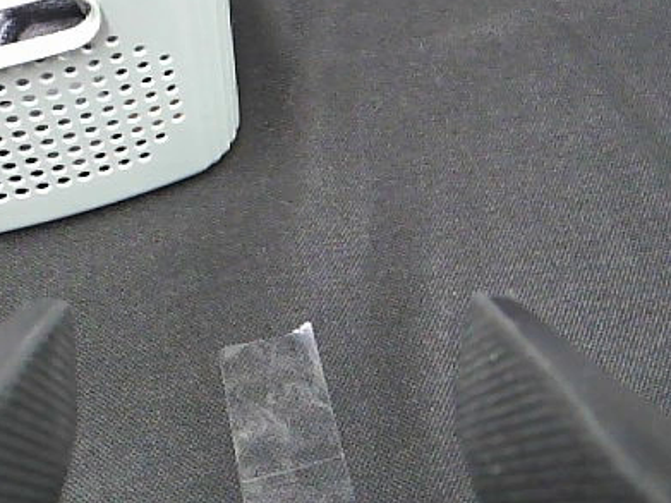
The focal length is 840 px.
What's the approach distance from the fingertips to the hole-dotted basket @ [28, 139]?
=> 10.2 inches
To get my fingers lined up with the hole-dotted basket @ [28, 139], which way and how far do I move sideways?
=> 4.1 inches to the left
